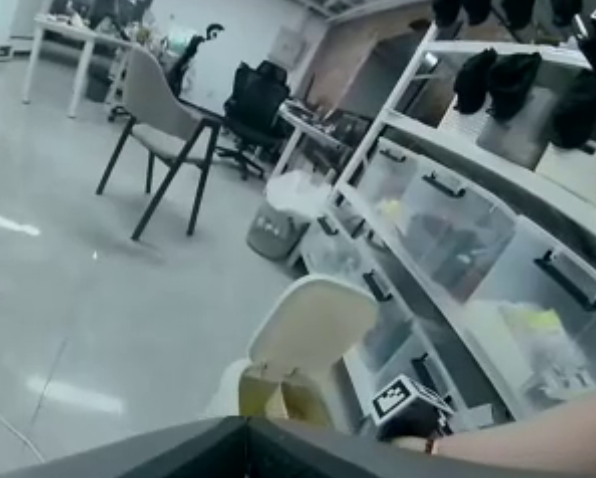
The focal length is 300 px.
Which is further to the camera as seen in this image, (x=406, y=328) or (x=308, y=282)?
(x=406, y=328)

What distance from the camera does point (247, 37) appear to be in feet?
15.07

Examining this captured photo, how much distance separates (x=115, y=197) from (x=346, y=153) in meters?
1.91

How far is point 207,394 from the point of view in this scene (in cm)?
86.1

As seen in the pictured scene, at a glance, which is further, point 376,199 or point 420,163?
point 376,199

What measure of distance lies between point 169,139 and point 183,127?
0.776ft

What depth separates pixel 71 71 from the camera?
12.673 feet

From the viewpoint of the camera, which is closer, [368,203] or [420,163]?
[420,163]

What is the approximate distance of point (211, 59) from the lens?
15.164 ft

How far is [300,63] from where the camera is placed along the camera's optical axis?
192.76 inches

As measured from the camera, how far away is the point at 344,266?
4.630 ft

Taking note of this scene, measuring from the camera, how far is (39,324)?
2.324ft

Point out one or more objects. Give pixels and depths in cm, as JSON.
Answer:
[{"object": "bin", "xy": [298, 350], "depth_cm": 55.2}]

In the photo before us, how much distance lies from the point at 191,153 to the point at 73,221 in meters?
0.65

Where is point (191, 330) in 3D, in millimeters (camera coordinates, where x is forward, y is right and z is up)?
(1056, -397, -344)

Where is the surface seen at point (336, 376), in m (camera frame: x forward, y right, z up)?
(1.253, 0.180, -0.597)

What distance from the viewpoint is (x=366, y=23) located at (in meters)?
3.75

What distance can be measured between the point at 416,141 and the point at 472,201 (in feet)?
2.50
